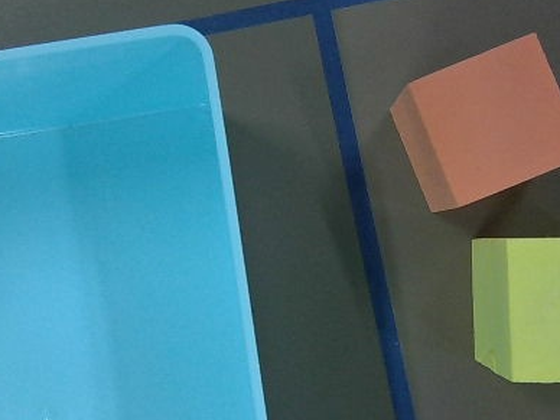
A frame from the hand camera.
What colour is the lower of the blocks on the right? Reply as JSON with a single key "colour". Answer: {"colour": "yellow-green"}
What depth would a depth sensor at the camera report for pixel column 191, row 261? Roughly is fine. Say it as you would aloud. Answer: thirty-six centimetres
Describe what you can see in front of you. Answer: I'm looking down at a dark grey surface marked with blue lines. A light blue plastic container fills much of the left side, and its inside looks empty as far as I can see. On the right are two blocks, an orange-pink one above a yellow-green one, both partly cut off by the edge of the view.
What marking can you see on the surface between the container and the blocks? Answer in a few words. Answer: Dark blue straight lines
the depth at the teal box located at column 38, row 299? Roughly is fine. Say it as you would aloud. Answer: thirty-five centimetres
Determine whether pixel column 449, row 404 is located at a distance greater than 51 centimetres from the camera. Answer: nope
